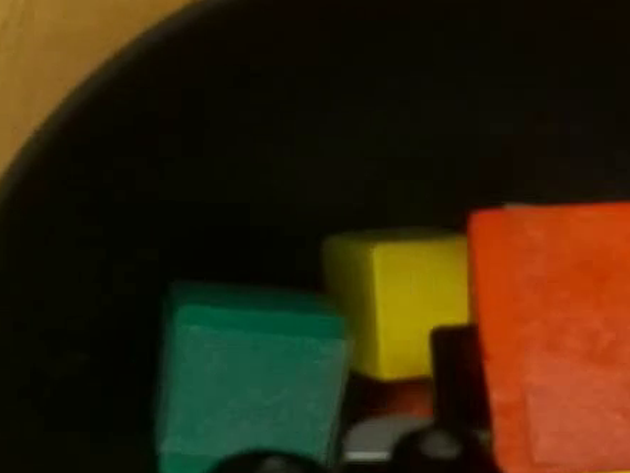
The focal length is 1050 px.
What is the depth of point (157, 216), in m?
0.195
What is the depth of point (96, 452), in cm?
20.2
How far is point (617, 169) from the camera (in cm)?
21.0
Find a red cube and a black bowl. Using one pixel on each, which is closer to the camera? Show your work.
Red cube: pixel (612, 322), depth: about 15.5 cm
Black bowl: pixel (376, 76), depth: about 19.6 cm
Compare the depths: 15.5 < 19.6
Closer to the camera: red cube
